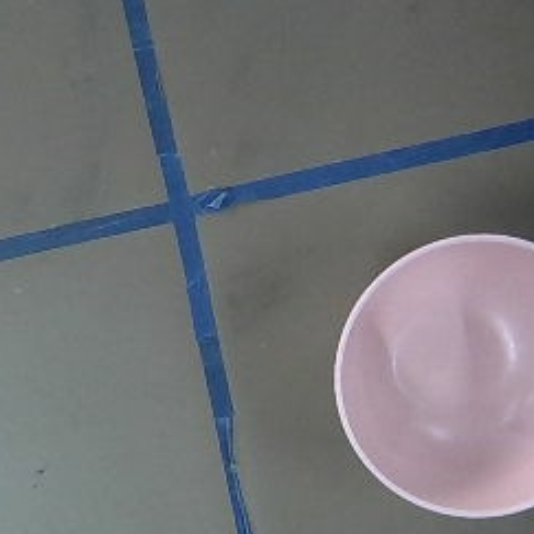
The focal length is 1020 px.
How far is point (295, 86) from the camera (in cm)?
46.0
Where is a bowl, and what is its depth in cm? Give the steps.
Location: (482, 354)
Endpoints: (480, 236), (480, 517)
Span in the image = 517 - 236 = 281 px
Physical span ≈ 11.7 cm
Depth = focal length × physical span / span in the image = 1020 × 11.7 / 281 = 42.5 cm
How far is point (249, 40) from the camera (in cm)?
45.9
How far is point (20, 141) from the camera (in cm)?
46.8
